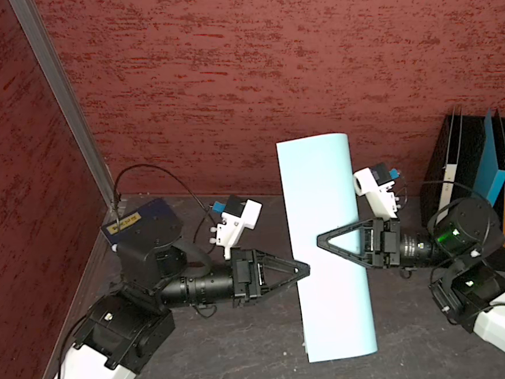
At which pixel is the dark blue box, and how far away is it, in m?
(152, 228), 0.466 m
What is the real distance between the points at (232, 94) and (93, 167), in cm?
45.6
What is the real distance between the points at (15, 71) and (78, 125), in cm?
21.7
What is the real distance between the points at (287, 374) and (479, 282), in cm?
49.0
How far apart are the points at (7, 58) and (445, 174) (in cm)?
91.5
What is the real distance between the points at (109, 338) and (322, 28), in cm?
74.1
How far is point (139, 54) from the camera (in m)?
0.922
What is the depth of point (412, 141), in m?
1.111
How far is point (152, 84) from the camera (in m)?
0.985
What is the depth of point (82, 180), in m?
1.115
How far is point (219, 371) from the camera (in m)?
0.901
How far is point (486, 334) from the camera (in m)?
0.532
